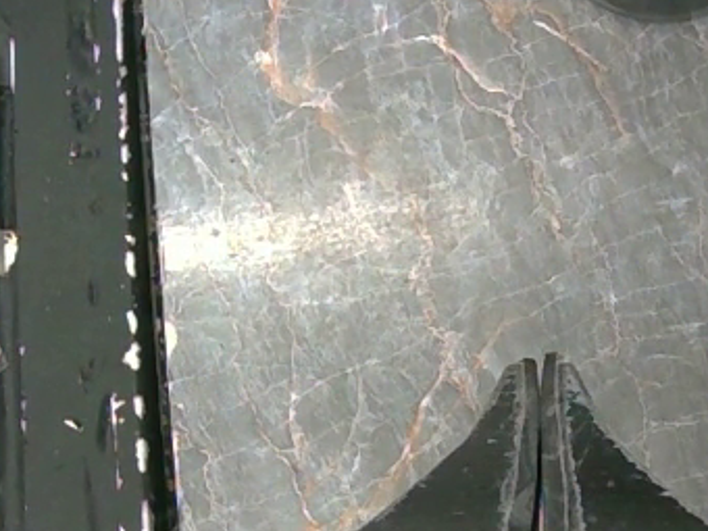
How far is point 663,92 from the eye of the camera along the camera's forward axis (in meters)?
0.332

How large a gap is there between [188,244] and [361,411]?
8.6 cm

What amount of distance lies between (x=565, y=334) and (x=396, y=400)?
6.4 centimetres

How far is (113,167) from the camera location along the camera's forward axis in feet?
1.148

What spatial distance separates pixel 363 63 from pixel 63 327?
0.142m

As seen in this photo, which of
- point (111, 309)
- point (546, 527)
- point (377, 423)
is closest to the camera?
point (546, 527)

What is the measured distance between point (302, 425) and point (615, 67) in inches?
6.96

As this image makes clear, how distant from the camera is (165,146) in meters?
0.350

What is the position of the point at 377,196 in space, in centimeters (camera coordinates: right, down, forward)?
(1.0, -2.5, 33.6)

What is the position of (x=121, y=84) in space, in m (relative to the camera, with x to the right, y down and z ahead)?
(-0.082, -0.066, 0.358)

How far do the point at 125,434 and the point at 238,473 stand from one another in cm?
4.0

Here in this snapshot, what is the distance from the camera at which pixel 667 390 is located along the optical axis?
306 mm

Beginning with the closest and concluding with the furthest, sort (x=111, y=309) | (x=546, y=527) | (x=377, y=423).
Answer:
(x=546, y=527), (x=377, y=423), (x=111, y=309)

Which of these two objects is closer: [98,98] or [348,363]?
[348,363]

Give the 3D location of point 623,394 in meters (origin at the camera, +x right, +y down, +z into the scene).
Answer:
(0.095, 0.046, 0.308)

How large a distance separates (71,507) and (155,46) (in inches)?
6.57

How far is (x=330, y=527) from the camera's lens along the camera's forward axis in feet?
1.019

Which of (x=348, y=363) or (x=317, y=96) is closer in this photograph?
(x=348, y=363)

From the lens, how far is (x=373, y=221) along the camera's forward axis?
0.334 m

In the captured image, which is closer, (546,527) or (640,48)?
(546,527)

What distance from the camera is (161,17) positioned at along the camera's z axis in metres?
0.363

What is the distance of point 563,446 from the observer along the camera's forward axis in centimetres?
10.0

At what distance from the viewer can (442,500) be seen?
0.287 feet
